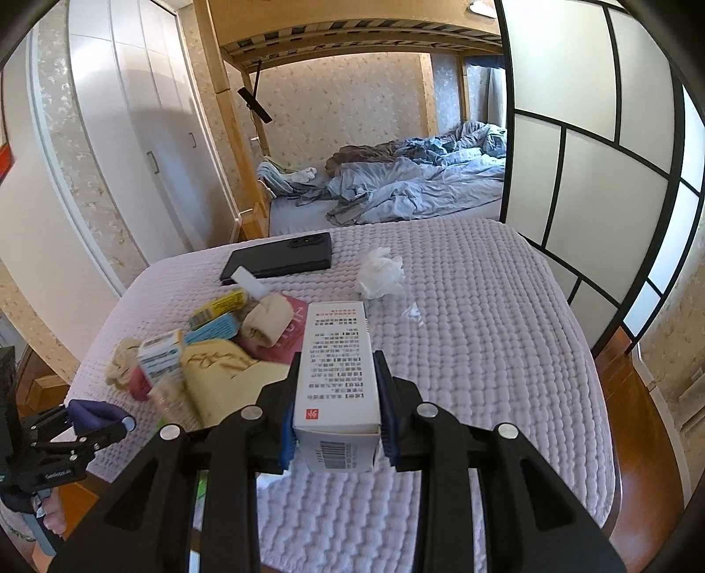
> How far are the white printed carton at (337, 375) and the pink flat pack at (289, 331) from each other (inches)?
6.6 in.
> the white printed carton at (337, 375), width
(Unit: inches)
1.1 in.
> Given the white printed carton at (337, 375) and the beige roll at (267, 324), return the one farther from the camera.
The beige roll.
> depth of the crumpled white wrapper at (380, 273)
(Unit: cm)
27.2 cm.
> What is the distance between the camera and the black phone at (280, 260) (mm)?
360 mm.
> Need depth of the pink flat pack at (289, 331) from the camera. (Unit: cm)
25.6 cm.
